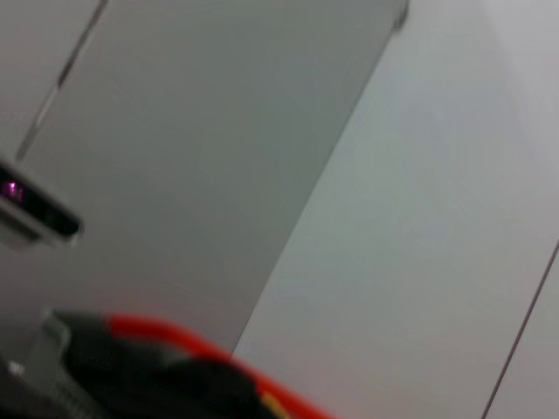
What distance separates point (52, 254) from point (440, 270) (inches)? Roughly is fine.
About 19 in
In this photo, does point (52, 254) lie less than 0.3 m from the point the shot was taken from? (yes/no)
No
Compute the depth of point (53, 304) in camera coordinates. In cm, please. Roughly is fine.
About 68 cm
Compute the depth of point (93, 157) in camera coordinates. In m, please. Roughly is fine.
About 0.66 m
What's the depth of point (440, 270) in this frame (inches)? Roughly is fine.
About 25 in
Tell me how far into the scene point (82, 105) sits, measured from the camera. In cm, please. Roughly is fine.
About 64 cm
